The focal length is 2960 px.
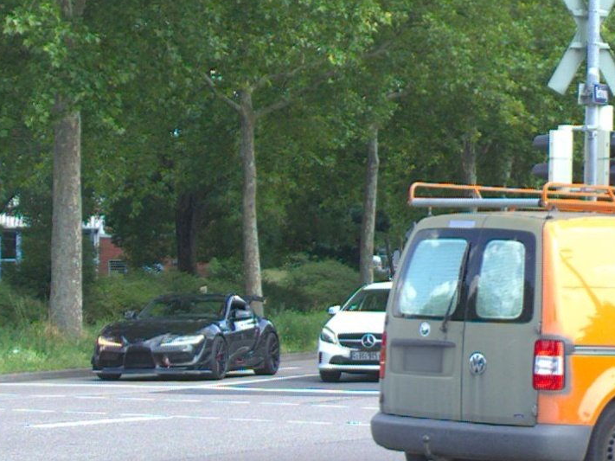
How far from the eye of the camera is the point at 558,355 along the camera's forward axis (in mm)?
17936

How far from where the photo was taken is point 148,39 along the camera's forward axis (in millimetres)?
51862

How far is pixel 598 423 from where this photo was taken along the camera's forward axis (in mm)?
18085

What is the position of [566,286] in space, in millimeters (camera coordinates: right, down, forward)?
(1568, 337, 17928)

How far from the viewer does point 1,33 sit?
2198 inches

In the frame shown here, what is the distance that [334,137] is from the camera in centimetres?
6832

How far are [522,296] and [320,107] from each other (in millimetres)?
50025

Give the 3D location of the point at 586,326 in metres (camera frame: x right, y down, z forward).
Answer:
(1.69, 0.58, 18.00)

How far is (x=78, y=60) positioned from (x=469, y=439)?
32.5 metres

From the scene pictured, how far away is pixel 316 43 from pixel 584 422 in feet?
140

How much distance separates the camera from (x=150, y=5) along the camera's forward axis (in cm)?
5205

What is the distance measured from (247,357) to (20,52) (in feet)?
47.9

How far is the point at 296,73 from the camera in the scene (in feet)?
213

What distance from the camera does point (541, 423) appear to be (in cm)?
1776

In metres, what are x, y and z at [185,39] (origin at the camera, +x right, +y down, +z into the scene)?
(-2.15, -3.33, 52.08)

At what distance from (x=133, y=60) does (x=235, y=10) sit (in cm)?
225

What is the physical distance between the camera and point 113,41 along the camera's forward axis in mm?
50660
